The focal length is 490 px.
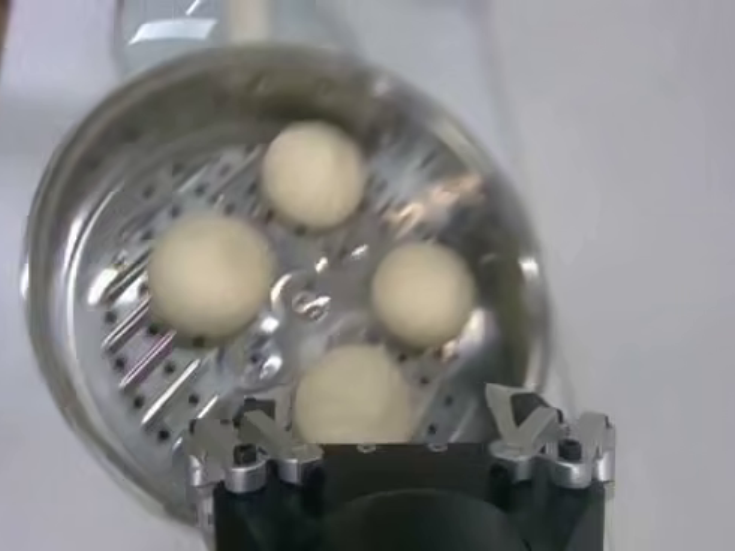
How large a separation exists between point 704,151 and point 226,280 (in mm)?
463

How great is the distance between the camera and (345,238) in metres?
0.36

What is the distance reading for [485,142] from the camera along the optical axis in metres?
0.67

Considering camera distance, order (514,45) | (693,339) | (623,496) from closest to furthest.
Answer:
(693,339)
(623,496)
(514,45)

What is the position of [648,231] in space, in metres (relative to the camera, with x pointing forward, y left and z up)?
(0.514, -0.295, 0.046)

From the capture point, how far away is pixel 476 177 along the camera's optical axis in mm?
359

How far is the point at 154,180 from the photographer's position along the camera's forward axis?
1.096ft

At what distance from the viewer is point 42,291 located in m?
0.23

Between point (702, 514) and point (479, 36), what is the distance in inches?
26.51

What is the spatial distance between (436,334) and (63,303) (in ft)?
0.72

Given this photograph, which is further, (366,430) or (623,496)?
(623,496)

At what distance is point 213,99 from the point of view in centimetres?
33.0

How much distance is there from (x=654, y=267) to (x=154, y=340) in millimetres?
477

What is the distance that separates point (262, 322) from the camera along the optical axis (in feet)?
1.05

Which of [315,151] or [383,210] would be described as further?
[383,210]

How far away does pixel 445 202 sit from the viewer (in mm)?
370

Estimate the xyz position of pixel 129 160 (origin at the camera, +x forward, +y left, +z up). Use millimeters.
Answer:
(318, 154, 74)

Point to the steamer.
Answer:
(80,360)
